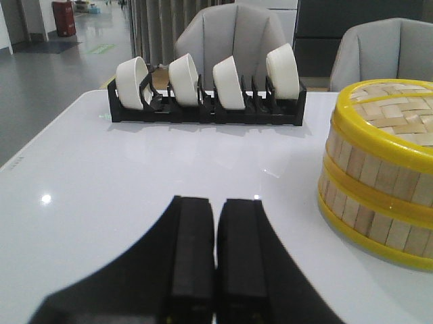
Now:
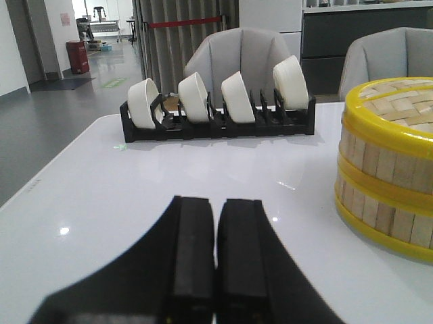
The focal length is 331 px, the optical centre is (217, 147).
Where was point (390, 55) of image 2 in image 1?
[384, 46]
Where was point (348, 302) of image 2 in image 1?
hidden
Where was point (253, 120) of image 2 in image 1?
[243, 107]
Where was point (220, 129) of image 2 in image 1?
[209, 115]
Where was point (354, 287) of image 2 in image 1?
[329, 285]
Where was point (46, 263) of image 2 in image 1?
[29, 247]
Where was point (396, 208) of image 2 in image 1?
[375, 212]
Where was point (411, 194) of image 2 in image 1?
[391, 200]
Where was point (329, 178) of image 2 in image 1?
[314, 172]
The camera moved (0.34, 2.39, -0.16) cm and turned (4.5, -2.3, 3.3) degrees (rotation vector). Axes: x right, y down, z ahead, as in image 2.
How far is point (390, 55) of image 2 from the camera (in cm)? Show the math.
Same point in image 1: (384, 46)
Lens distortion: small
Without the rotation = (384, 46) rotated by (-4.5, 2.3, -3.3) degrees = (392, 62)
Disparity in y = 62 - 55 = 7 px, too small to triangulate
Depth ≈ 102.9 cm
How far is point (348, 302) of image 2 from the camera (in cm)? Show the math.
Same point in image 1: hidden, so can't triangulate
Depth ≈ 31.0 cm
